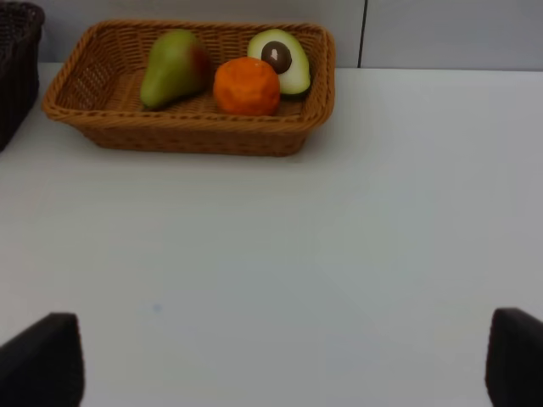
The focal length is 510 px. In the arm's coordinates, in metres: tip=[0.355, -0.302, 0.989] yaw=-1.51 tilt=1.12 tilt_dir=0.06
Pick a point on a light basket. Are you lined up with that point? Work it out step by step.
Light basket: pixel (182, 136)
Where the gripper would land if lowered straight down: below the image
Gap right in the image ≈ -0.094 m
Gap up in the image ≈ 0.353 m
Image right, in the arm's axes = (cos(yaw), sin(yaw)) = (cos(-1.51), sin(-1.51)) = (0.061, -0.998)
Image up, in the arm's axes = (-sin(yaw), cos(yaw)) = (0.998, 0.061)
Move = gap right · image right + gap up · image up = -0.094 · (0.061, -0.998) + 0.353 · (0.998, 0.061) = (0.347, 0.115) m
Target = tip + move = (0.355, -0.302) + (0.347, 0.115) = (0.702, -0.187) m
Distance to move = √(0.347² + 0.115²) = 0.366 m
Lined up (within 0.02 m)? 0.366 ≥ 0.02, so no
